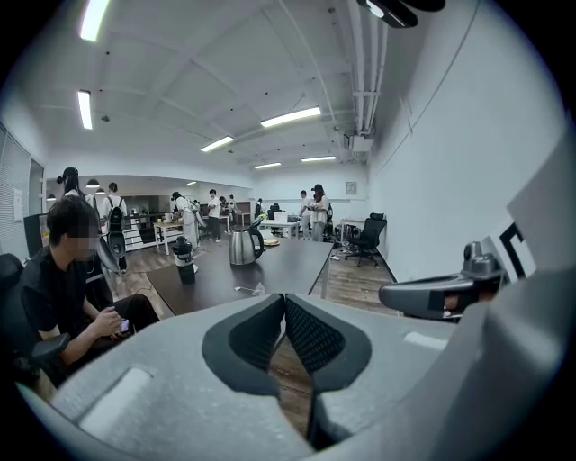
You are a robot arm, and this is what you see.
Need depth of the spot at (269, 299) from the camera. about 9.6 cm
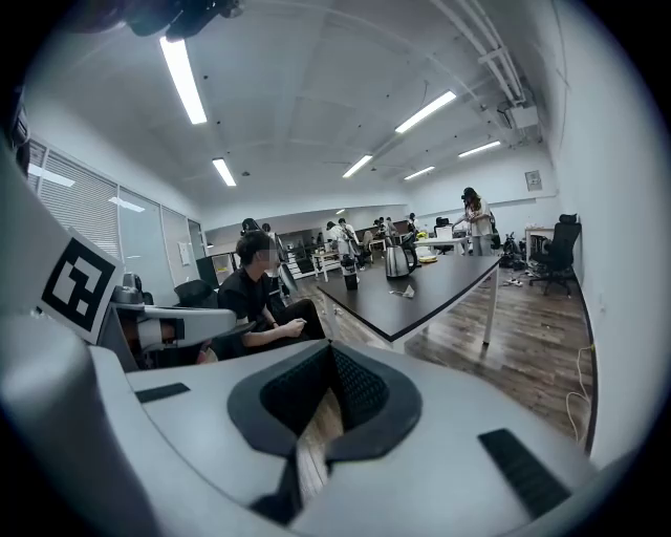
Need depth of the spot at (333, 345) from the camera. about 10.0 cm
